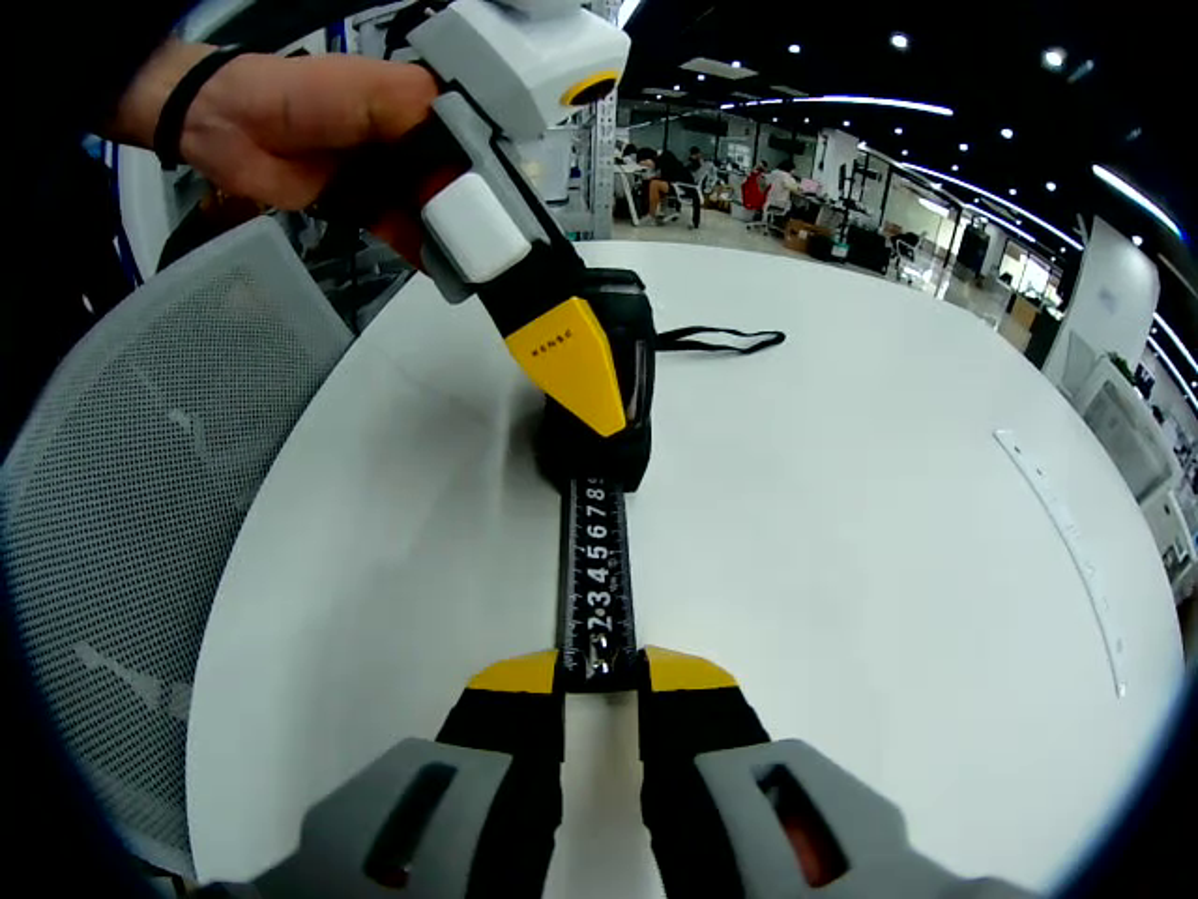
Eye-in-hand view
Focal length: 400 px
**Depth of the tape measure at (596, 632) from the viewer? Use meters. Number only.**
0.118

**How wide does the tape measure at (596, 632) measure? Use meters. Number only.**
0.024

